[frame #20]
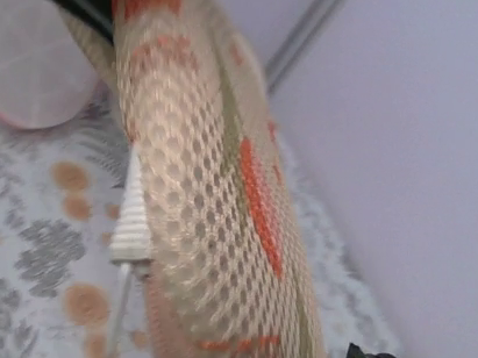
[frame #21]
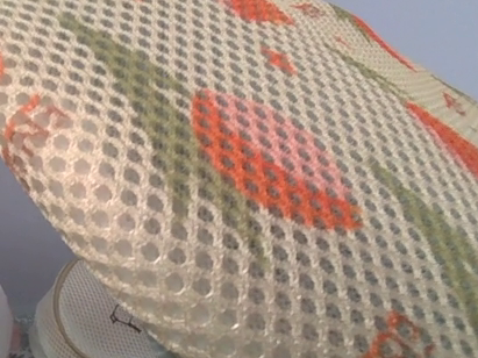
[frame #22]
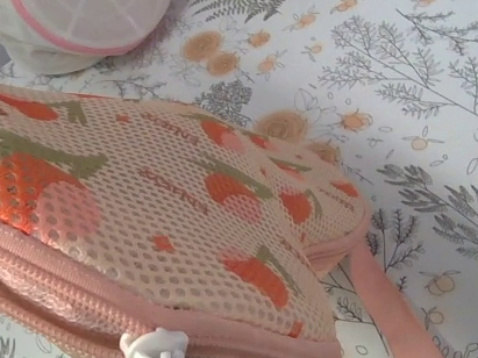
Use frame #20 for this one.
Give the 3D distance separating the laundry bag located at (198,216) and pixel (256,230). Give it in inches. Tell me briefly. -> Just about 0.7 inches.
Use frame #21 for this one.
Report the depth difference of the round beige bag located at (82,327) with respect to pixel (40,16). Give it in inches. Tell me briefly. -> The round beige bag located at (82,327) is farther by 16.6 inches.
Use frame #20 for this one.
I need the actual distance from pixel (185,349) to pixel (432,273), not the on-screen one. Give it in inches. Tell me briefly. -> Estimated: 22.5 inches.
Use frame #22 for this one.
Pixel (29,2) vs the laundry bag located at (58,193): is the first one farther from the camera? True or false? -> True.
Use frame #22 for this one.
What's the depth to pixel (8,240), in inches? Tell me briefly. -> Depth: 3.1 inches.
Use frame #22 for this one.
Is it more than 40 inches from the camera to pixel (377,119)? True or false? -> False.
